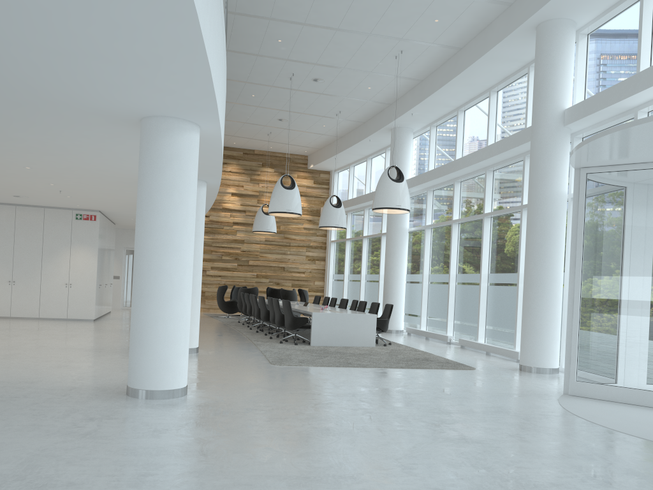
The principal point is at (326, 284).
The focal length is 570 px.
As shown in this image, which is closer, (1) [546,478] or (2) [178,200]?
(1) [546,478]

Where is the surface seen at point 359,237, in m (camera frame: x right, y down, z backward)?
(1.25, -1.73, -21.06)

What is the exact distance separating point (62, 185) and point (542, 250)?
9446 millimetres

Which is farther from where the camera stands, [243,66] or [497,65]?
[243,66]

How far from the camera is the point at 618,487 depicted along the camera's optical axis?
4066 millimetres

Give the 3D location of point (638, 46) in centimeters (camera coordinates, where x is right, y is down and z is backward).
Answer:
(476, -362, -862)

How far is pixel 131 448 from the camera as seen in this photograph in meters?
4.41

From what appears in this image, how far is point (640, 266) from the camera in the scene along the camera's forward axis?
24.0 ft

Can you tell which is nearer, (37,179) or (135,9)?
(135,9)

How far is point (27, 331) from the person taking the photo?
40.5ft

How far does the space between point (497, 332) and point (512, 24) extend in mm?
6314

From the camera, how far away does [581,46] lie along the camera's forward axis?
1014 centimetres

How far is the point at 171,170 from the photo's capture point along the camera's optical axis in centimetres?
621

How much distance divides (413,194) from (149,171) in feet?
39.3

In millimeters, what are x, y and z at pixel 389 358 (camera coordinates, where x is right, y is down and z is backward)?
(1196, 1407, -10661)

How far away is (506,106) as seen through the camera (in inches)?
505

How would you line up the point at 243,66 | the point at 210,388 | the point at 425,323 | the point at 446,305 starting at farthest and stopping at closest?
the point at 425,323, the point at 446,305, the point at 243,66, the point at 210,388

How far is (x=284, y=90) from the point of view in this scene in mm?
15812

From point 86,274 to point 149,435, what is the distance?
12.2m

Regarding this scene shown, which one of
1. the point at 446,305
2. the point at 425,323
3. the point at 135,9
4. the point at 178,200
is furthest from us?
the point at 425,323

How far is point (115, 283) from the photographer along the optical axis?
71.3ft

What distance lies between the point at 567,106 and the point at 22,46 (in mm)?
8572

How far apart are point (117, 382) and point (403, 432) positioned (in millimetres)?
3759
